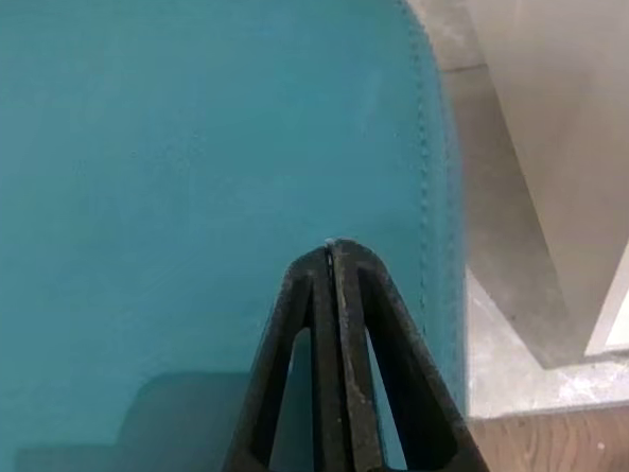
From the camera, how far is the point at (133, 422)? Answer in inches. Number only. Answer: 6.1
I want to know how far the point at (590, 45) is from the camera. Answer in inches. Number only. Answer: 26.5
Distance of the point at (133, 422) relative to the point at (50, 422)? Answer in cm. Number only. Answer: 2.1
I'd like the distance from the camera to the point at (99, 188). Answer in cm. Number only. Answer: 19.0
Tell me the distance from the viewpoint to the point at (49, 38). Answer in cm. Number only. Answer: 21.6
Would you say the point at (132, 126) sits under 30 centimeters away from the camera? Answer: Yes
